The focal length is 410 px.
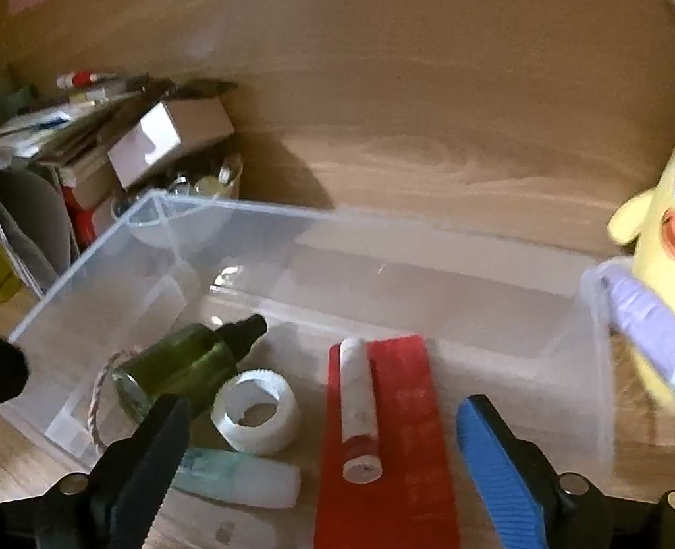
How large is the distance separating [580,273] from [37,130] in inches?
14.08

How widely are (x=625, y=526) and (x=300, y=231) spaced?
0.625ft

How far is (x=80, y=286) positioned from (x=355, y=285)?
155mm

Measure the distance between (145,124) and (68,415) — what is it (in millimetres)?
197

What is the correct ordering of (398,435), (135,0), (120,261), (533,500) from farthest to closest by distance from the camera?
(135,0) > (120,261) > (398,435) > (533,500)

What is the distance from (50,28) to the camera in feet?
0.913

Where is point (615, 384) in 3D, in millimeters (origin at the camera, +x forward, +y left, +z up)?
(193, -165, -62)

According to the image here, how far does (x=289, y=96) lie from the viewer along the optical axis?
28.0 centimetres

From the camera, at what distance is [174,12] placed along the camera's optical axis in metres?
0.252

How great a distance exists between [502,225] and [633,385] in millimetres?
153

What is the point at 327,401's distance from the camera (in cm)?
19.4

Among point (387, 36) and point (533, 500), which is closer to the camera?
point (533, 500)

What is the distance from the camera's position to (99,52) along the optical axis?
0.289 m

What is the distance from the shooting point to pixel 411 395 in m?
0.189

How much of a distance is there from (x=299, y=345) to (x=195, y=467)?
0.097 m

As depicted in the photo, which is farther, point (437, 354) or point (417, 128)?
point (417, 128)

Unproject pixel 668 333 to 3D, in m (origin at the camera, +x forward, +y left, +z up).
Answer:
(0.128, -0.140, -0.022)

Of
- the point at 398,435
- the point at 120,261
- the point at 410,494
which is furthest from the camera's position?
the point at 120,261

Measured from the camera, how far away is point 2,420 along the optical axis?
200mm

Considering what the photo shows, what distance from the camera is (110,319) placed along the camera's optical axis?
8.40 inches

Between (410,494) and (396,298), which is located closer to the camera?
(410,494)

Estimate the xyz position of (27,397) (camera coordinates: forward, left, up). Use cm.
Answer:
(15.8, 16.0, -6.2)

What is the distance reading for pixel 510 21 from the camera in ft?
0.640
